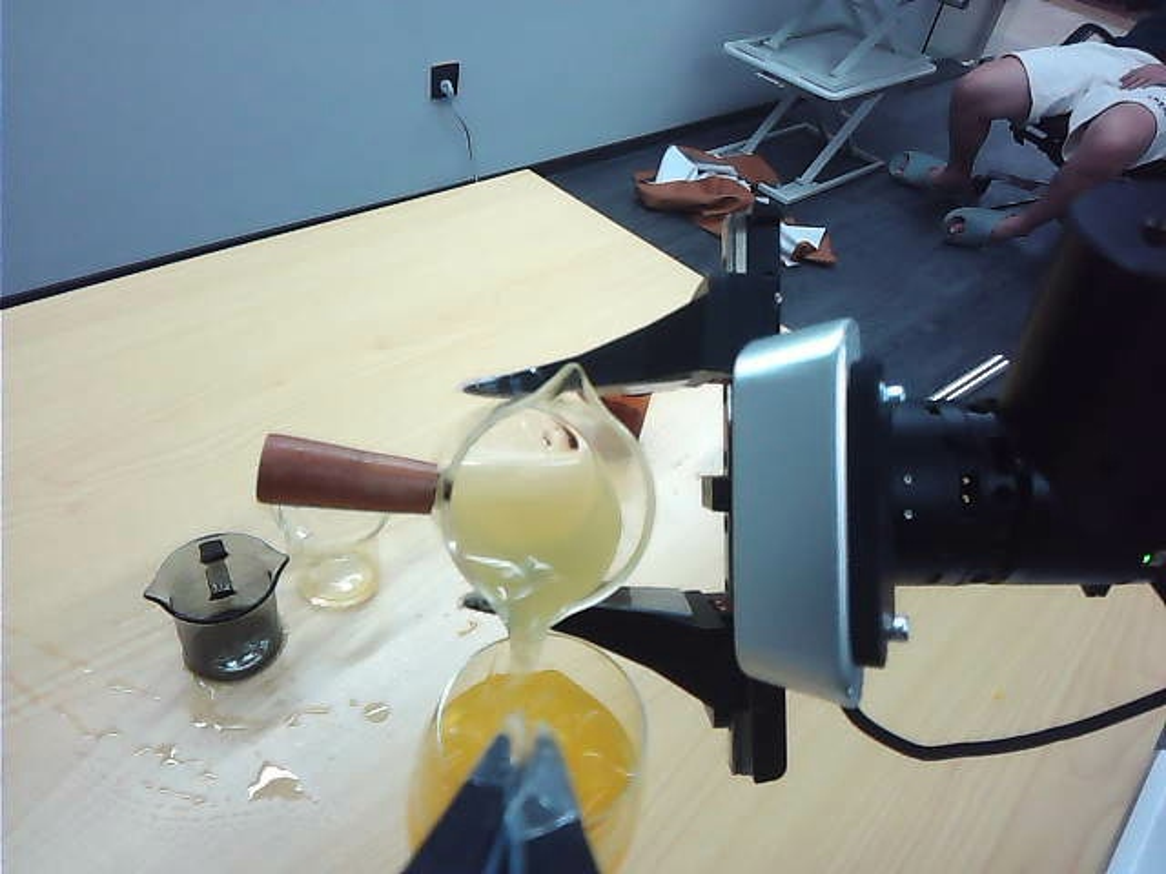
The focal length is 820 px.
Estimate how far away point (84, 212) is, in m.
1.796
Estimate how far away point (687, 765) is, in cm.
46.2
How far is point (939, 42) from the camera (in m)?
3.305
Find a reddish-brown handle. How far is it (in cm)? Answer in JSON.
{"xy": [301, 472], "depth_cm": 21.6}
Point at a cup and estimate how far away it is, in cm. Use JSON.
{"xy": [334, 569], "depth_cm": 52.1}
